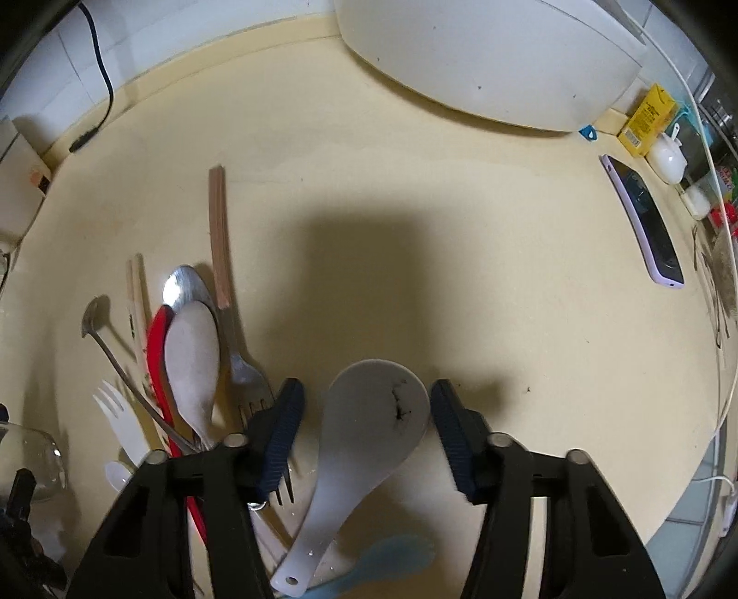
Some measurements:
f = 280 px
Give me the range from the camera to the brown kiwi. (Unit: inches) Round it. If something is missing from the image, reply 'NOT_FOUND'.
NOT_FOUND
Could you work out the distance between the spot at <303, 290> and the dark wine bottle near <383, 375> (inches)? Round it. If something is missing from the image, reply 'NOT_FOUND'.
NOT_FOUND
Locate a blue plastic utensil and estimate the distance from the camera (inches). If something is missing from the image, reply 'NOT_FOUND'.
<388, 558>, 4 inches
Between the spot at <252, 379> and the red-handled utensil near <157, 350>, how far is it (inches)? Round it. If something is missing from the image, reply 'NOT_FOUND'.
2 inches.
